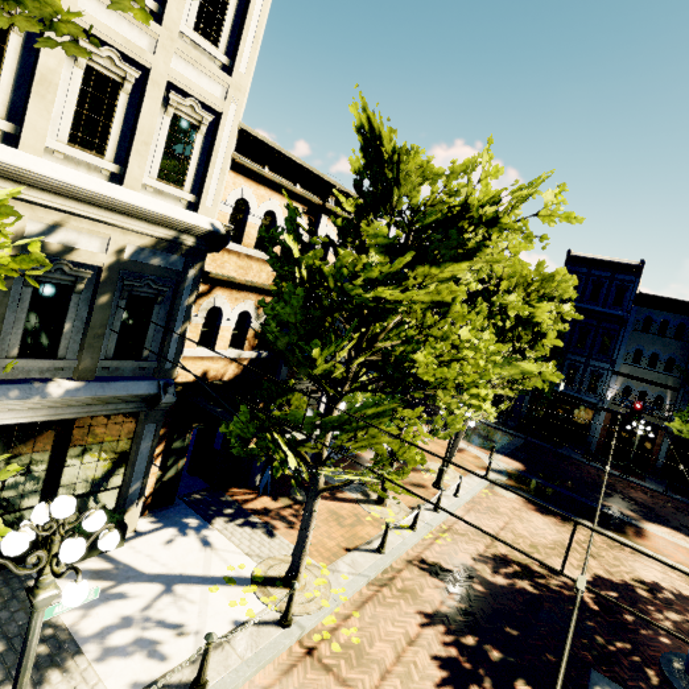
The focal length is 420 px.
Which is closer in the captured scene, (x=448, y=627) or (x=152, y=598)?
(x=152, y=598)

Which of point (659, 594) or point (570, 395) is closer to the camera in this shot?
point (659, 594)

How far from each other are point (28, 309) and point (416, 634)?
33.3 ft

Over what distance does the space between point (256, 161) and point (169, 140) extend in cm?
246

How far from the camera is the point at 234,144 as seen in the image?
31.1 ft

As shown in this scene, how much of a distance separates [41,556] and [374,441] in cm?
583

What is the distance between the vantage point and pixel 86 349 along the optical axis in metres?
8.29

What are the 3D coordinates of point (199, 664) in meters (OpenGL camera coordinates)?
(-2.27, -5.05, -7.24)

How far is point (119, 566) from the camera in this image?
9.31 meters

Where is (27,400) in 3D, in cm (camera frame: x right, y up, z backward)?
(-541, -92, -757)

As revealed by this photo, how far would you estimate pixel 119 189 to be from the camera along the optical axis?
7.69m

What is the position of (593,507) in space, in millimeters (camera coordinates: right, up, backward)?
(11856, -7644, -20175)

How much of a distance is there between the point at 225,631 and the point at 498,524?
10990mm

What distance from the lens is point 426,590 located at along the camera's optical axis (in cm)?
1124

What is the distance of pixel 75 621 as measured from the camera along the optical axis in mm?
7897

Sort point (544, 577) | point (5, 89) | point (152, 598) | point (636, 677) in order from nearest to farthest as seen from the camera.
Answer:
point (5, 89), point (152, 598), point (636, 677), point (544, 577)

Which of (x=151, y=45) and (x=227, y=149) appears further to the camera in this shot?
(x=227, y=149)

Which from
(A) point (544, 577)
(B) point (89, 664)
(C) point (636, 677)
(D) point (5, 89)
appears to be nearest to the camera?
(D) point (5, 89)

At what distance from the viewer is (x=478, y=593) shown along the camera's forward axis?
38.3ft

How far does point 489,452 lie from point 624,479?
9.49 meters

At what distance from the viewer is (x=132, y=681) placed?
7.13 m

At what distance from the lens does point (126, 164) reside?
25.7 feet

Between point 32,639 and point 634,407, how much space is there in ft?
83.6
